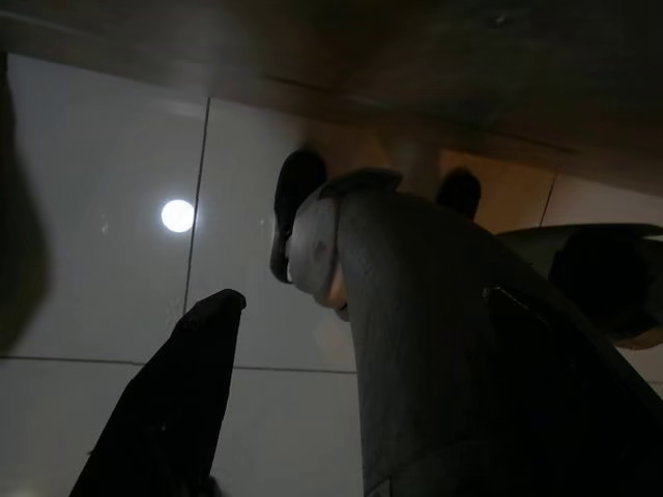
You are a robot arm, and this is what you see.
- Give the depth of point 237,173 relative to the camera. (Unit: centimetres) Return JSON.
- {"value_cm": 55.6}
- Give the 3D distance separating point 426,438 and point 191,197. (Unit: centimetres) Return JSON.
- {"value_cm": 50.3}
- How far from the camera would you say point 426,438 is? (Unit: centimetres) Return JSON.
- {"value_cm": 10.7}
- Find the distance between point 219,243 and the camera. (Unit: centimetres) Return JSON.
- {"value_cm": 57.2}
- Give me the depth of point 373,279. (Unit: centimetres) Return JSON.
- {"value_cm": 16.6}
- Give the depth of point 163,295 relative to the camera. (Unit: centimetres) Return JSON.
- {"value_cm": 57.4}
